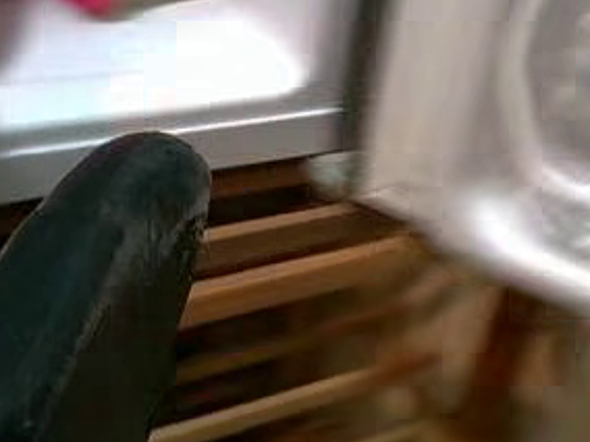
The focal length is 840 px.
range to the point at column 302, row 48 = 33 cm
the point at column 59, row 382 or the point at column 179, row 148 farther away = the point at column 179, row 148
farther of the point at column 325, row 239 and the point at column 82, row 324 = the point at column 325, row 239
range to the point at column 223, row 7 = 37 cm
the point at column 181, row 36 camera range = 36 cm
